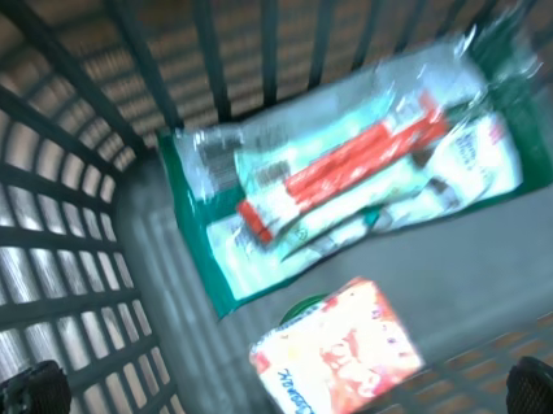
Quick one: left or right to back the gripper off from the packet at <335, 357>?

Left.

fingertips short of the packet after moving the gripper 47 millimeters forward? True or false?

True.

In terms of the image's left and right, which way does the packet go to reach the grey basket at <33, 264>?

Left.

